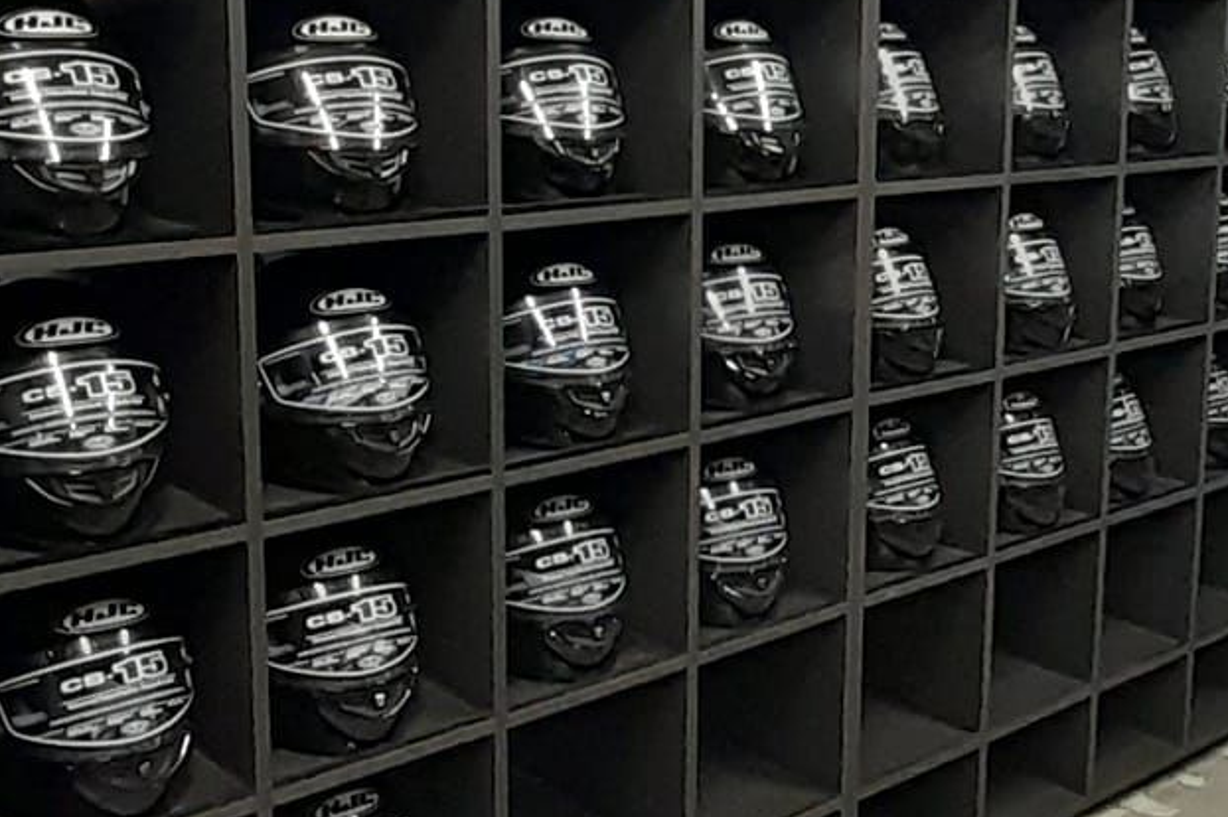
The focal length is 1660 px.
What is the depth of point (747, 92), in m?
2.623
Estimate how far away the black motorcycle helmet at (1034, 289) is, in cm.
318.8
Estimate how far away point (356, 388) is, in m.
2.152
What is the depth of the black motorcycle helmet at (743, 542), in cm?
270.9
